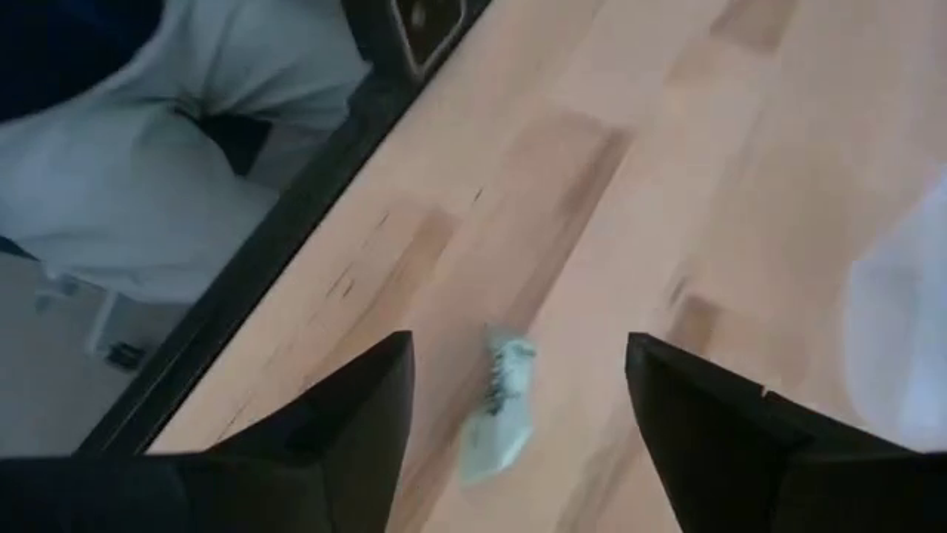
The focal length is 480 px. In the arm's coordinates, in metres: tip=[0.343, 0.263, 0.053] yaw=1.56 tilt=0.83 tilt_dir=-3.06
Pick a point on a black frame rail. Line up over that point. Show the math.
Black frame rail: pixel (281, 253)
Where the gripper would land: (530, 394)
Gap right in the image ≈ -0.097 m
Gap up in the image ≈ 0.058 m
Image right, in the arm's axes = (cos(yaw), sin(yaw)) = (cos(1.56), sin(1.56)) = (0.011, 1.000)
Image up, in the arm's axes = (-sin(yaw), cos(yaw)) = (-1.000, 0.011)
Move = gap right × image right + gap up × image up = -0.097 × (0.011, 1.000) + 0.058 × (-1.000, 0.011) = (-0.059, -0.096) m
New position = tip + move = (0.343, 0.263) + (-0.059, -0.096) = (0.284, 0.167) m
Length of the move = √((-0.059)² + (-0.096)²) = 0.113 m
Lined up already (within 0.02 m)? 0.113 ≥ 0.02, so no
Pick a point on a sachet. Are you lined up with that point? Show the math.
Sachet: pixel (500, 407)
Where the gripper would land: (530, 394)
Gap right in the image ≈ -0.009 m
Gap up in the image ≈ -0.005 m
Image right, in the arm's axes = (cos(yaw), sin(yaw)) = (cos(1.56), sin(1.56)) = (0.011, 1.000)
Image up, in the arm's axes = (-sin(yaw), cos(yaw)) = (-1.000, 0.011)
Move = gap right × image right + gap up × image up = -0.009 × (0.011, 1.000) + (-0.005) × (-1.000, 0.011) = (0.005, -0.009) m
New position = tip + move = (0.343, 0.263) + (0.005, -0.009) = (0.348, 0.254) m
Length of the move = √(0.005² + (-0.009)²) = 0.010 m
Lined up (within 0.02 m)? 0.010 < 0.02, so yes
